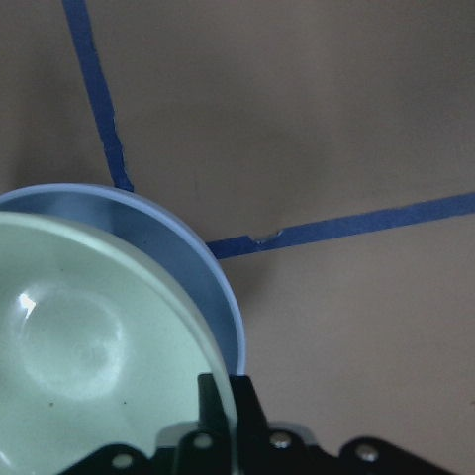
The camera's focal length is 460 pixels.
Estimate the left/right move needed to align the gripper with the green bowl near x=42, y=346. Answer in millimetres. Answer: left: 78
Figure out the distance from the fingertips to the blue bowl near x=206, y=271. Answer in millimetres. Digits only. Answer: 69
how far do the fingers have to go forward to get to the green bowl near x=42, y=346
Answer in millimetres. Digits only. Answer: 43
